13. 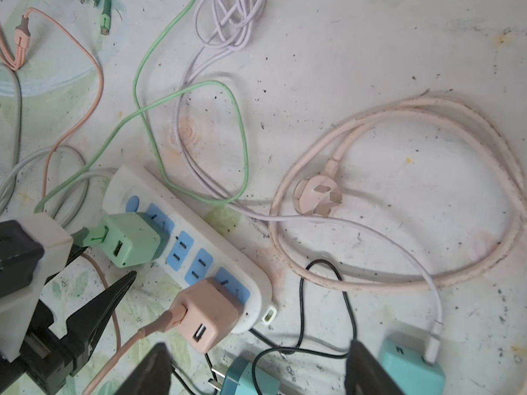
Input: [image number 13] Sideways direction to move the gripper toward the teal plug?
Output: right
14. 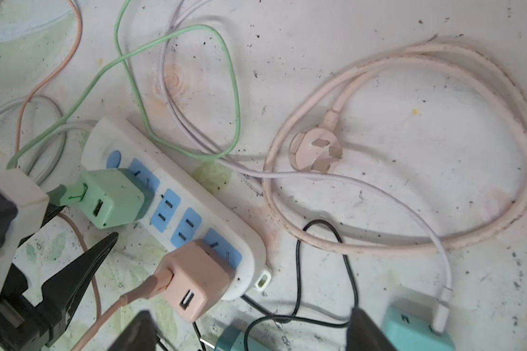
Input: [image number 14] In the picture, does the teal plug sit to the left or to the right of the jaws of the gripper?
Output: right
